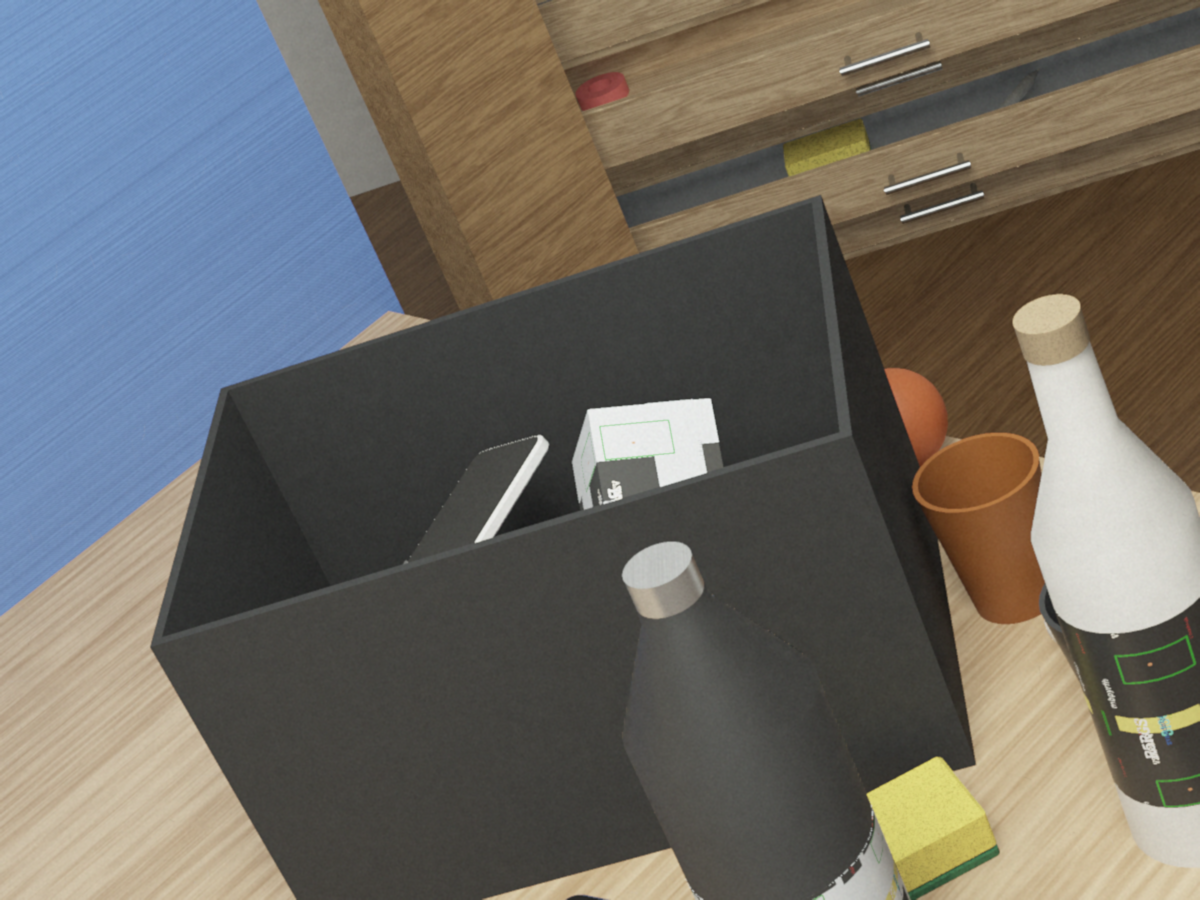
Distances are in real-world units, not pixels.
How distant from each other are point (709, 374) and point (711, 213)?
159.2cm

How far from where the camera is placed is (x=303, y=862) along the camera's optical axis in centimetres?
139.7

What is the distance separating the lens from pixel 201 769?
1.615 m

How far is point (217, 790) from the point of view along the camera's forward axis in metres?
1.590

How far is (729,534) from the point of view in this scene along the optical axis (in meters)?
1.276

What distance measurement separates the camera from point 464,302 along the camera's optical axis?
2920 mm

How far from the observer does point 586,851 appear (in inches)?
54.71

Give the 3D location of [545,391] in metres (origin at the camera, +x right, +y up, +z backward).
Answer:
(-0.033, 0.035, -1.530)

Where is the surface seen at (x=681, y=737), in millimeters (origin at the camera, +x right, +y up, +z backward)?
(34, -118, -1049)

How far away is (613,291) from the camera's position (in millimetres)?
1493

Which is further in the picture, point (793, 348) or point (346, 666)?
point (793, 348)

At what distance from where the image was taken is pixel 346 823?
1382mm

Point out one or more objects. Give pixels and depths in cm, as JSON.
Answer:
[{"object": "bottle", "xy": [1120, 582], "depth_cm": 114.3}]

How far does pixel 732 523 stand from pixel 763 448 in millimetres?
281

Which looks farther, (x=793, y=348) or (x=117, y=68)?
(x=117, y=68)

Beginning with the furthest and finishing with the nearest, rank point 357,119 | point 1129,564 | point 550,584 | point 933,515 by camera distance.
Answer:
point 357,119
point 933,515
point 550,584
point 1129,564

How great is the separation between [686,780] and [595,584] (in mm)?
254

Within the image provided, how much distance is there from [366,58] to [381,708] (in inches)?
59.59
